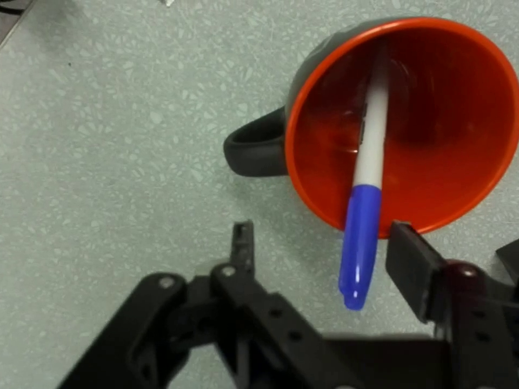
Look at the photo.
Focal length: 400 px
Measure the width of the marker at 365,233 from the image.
I'd put it at 0.012 m.
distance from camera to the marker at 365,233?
Somewhere near 0.158 m.
